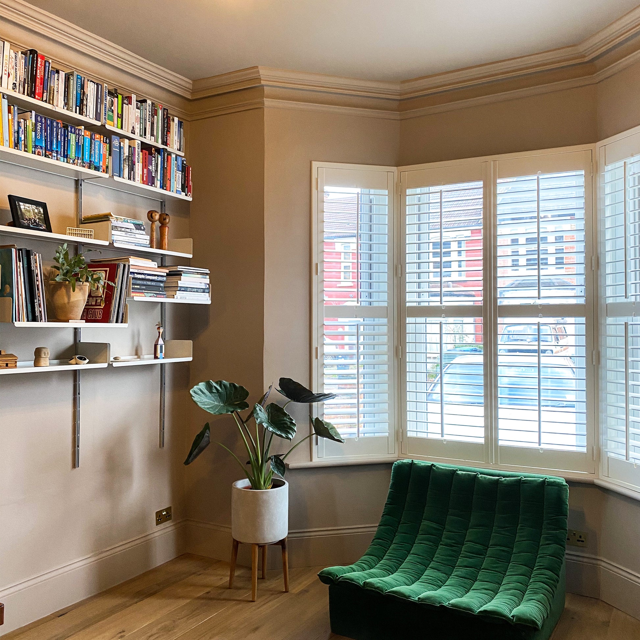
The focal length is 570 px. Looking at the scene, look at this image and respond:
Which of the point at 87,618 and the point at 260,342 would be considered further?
the point at 260,342

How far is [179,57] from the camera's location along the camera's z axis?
310 centimetres

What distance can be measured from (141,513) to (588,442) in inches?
98.3

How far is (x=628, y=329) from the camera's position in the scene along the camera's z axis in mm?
2770

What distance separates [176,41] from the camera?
115 inches

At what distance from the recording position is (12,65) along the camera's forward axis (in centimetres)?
237

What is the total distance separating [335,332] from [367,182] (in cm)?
93

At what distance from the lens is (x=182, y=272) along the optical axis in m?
3.11

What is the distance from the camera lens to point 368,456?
3383 millimetres

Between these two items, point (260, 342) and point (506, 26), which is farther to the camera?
point (260, 342)

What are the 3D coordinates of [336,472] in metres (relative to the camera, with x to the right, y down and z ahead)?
(0.10, 0.90, 3.35)

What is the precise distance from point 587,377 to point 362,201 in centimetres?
160

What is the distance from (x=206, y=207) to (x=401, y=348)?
148 centimetres

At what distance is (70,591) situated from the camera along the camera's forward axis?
282cm

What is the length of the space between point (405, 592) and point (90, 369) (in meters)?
1.89

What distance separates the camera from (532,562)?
2.61 metres

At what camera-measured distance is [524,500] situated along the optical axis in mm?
2793

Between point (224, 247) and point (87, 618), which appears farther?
point (224, 247)

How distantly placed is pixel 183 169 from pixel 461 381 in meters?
2.03

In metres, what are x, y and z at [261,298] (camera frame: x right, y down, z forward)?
(-0.34, -0.13, 3.29)

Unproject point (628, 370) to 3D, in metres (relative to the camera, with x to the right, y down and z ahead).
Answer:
(1.51, 0.25, 2.76)
